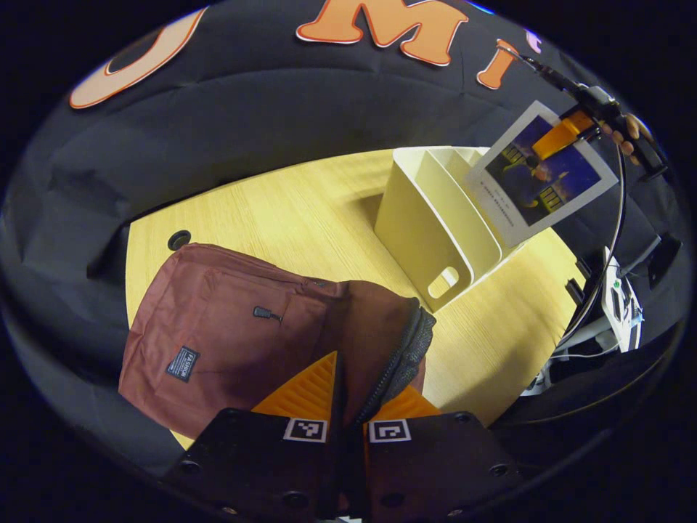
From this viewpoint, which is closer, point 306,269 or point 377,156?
point 306,269

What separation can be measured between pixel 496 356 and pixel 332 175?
0.622 m

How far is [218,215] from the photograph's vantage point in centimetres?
46.4

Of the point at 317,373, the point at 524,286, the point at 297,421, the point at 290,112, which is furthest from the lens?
the point at 524,286

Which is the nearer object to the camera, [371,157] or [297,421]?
[297,421]

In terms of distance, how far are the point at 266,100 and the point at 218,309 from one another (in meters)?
0.426

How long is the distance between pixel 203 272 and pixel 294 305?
5.33 inches

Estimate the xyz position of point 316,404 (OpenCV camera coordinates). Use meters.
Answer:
(-0.014, 0.070, 0.082)

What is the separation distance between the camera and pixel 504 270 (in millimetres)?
481

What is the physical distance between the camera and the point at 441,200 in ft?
1.278

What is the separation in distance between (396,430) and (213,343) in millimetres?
256

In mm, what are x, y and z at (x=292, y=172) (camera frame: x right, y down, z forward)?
(-150, -273, 572)

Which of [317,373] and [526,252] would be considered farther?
[526,252]

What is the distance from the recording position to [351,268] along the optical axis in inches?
16.81

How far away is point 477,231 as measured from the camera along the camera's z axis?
0.344m

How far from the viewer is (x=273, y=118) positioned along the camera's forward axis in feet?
1.233

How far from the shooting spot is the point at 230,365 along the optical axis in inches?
8.93

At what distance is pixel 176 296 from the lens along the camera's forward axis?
0.802 ft

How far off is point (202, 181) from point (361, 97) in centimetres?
42.8

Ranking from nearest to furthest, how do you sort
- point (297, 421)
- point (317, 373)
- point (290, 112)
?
1. point (297, 421)
2. point (317, 373)
3. point (290, 112)

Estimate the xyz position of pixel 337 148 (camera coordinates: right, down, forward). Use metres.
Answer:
(-0.028, -0.348, 0.562)

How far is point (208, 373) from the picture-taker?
0.689 feet

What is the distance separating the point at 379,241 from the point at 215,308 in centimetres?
33.7
